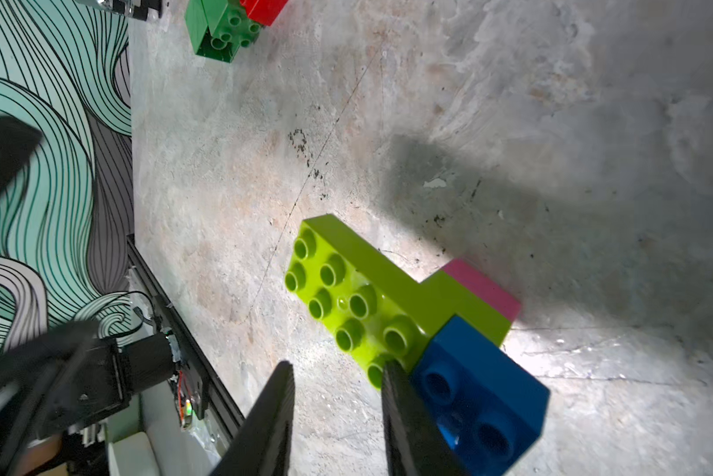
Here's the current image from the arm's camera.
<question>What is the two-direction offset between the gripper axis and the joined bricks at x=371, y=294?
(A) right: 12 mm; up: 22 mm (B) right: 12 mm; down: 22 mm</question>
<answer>(A) right: 12 mm; up: 22 mm</answer>
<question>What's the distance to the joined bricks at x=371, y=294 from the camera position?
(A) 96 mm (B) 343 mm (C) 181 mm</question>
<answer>(A) 96 mm</answer>
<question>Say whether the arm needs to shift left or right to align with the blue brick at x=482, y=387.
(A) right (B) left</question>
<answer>(A) right</answer>
